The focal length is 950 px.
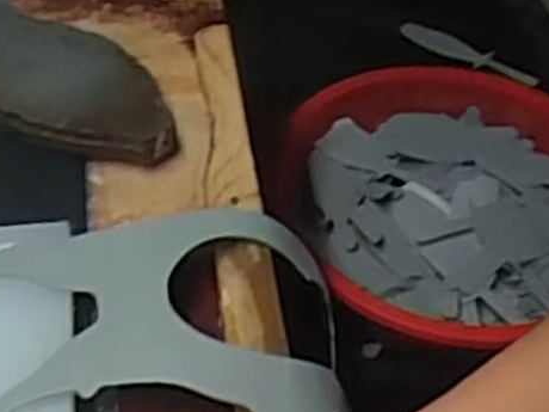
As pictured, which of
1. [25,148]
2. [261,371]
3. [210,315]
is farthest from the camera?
[25,148]

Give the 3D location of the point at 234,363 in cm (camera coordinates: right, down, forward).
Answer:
(-2.1, 7.9, 48.4)

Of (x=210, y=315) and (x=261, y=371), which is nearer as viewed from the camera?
(x=261, y=371)

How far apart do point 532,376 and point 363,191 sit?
679 mm

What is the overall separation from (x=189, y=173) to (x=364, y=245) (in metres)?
0.412

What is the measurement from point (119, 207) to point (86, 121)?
0.060 metres

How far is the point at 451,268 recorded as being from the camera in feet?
3.245

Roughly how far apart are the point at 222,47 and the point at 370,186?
15.22 inches

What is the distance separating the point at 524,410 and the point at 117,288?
245 millimetres

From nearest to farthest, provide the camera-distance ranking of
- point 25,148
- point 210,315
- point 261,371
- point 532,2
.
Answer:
1. point 261,371
2. point 210,315
3. point 25,148
4. point 532,2

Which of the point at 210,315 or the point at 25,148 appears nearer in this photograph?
the point at 210,315

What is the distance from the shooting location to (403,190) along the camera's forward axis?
103.9 cm

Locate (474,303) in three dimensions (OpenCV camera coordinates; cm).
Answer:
(20.1, 9.8, 98.1)

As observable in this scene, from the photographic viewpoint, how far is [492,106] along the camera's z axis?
1.182 m

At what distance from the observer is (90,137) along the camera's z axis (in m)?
0.605

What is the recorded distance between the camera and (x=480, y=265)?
3.249 ft

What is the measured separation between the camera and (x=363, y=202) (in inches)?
40.72

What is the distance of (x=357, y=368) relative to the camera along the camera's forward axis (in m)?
1.050

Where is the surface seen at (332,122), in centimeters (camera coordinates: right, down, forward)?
(6.8, -10.0, 113.5)

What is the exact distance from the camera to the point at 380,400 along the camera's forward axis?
2.994ft

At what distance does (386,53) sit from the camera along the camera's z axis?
1.459m

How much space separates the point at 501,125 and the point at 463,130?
0.176 feet
